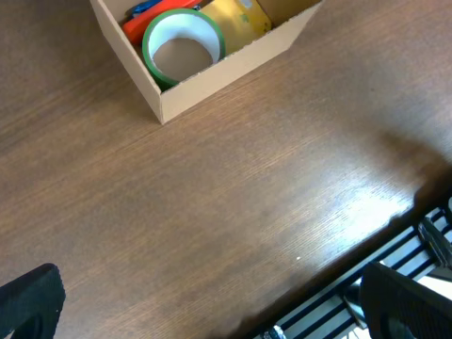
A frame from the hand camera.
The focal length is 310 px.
Which way should the red marker at (134, 28) slide to reach the farther side edge of the photo, left or right? right
Which sideways direction, left or right, would not bring the gripper nearer to the red marker at (134, 28) as the camera sees it? right
